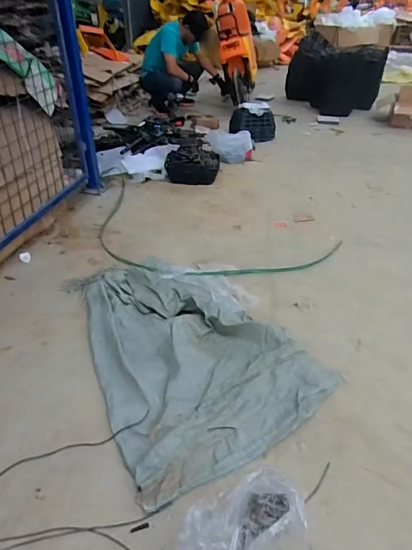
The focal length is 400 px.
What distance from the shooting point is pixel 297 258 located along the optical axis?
66.86 inches

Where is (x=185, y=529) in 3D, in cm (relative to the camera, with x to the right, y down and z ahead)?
(-3.9, 49.1, 78.0)

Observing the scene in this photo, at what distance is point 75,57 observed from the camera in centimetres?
189.4

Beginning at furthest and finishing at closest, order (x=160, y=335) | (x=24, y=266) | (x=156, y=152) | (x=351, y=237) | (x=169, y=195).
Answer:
(x=156, y=152), (x=169, y=195), (x=351, y=237), (x=24, y=266), (x=160, y=335)

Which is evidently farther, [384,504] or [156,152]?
[156,152]

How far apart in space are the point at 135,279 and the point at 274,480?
902mm

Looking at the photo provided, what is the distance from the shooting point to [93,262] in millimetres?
1612

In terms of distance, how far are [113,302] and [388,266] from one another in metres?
1.094

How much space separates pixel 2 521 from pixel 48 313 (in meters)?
0.655

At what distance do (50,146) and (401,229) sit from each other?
5.462ft

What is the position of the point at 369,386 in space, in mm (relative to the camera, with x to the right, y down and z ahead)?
(472, 322, 1167)

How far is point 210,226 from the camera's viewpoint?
190.3cm

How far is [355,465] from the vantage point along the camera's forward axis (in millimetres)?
952

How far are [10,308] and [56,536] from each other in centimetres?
78.9

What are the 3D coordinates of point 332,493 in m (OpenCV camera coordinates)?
(0.284, 0.490, 0.909)

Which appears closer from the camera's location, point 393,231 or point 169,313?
point 169,313

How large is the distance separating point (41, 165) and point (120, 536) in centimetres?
148.3

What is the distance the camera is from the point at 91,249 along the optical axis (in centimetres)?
169.4

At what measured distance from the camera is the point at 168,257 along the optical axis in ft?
5.587

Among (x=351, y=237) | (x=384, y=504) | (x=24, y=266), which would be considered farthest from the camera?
(x=351, y=237)

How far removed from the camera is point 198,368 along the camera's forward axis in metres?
1.178

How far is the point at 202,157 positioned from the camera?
225.7cm
